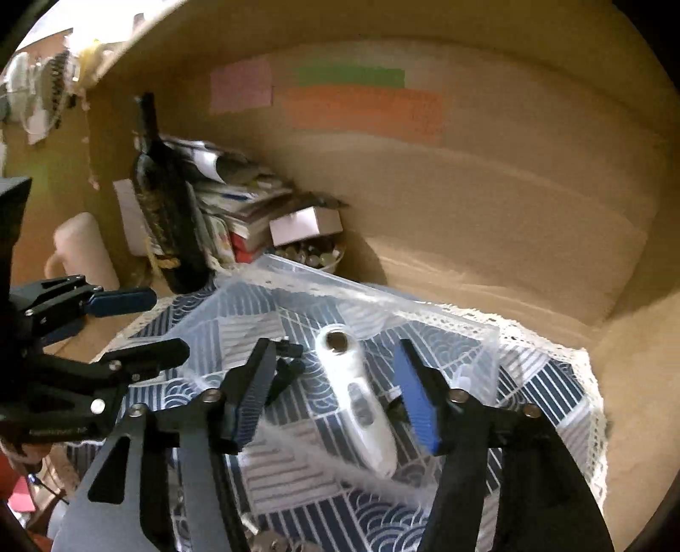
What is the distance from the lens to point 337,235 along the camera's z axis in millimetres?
360

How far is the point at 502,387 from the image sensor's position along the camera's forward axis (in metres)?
0.223

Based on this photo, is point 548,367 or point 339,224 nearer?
point 548,367

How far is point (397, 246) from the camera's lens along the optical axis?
345 millimetres

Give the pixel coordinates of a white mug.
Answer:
[81,251]

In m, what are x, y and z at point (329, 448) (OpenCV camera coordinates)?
(-0.004, 0.137, 0.187)

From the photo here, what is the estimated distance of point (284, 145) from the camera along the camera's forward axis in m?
0.335

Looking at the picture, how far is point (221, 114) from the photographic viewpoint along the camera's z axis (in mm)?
347

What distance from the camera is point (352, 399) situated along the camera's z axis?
7.96 inches

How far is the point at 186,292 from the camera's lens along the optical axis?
0.337 m

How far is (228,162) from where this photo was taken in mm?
293

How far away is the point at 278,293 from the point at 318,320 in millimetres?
63

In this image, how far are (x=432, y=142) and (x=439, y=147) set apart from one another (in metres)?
0.010

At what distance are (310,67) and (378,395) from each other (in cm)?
38.8

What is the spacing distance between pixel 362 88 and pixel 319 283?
24.0 cm

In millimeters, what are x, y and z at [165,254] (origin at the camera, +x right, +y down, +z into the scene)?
(-223, -37, 295)

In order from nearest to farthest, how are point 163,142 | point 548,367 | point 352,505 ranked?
point 352,505
point 548,367
point 163,142

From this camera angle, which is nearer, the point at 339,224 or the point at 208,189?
the point at 208,189
